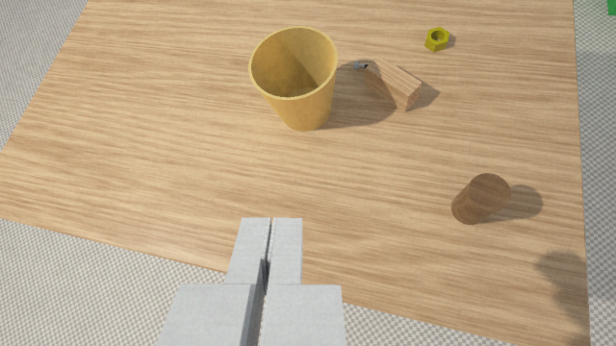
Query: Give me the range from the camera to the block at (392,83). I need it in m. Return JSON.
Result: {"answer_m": 0.369}
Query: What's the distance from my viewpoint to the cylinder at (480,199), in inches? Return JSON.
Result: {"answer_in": 11.2}
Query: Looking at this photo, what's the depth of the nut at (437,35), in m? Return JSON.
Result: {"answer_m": 0.416}
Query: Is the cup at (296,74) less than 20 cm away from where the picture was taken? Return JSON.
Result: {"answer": false}
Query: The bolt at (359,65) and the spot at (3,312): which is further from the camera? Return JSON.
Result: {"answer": "spot at (3,312)"}
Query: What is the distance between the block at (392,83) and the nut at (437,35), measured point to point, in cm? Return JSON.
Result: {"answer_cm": 11.3}
